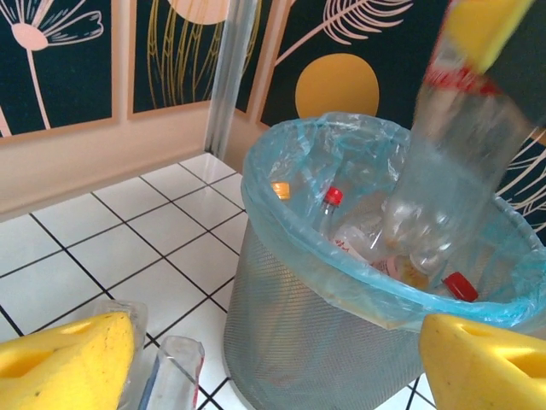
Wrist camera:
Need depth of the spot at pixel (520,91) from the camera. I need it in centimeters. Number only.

14.8

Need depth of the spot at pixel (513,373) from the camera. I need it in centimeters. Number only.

6.1

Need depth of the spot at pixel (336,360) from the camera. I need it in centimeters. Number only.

27.4

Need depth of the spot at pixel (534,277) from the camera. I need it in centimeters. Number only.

23.5

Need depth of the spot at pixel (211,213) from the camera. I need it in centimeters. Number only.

64.3

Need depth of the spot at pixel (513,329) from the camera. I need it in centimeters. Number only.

20.0

